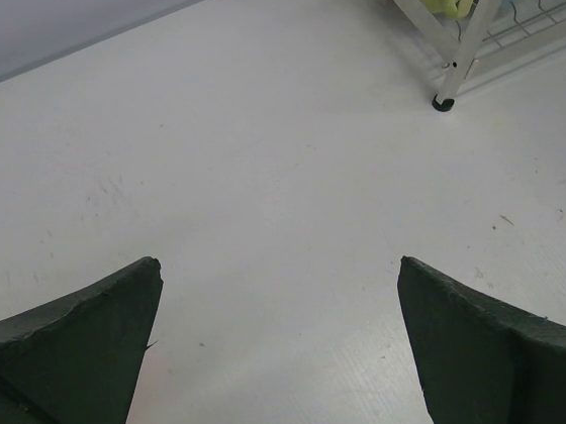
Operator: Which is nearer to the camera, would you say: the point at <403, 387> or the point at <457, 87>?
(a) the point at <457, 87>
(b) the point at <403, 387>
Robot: (b)
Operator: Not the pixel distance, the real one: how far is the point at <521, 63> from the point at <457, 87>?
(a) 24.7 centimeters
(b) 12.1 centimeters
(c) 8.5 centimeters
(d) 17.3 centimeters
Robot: (b)
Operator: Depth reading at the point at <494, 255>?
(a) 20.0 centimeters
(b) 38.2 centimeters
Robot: (b)
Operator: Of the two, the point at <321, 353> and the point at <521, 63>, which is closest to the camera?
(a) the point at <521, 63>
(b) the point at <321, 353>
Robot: (b)
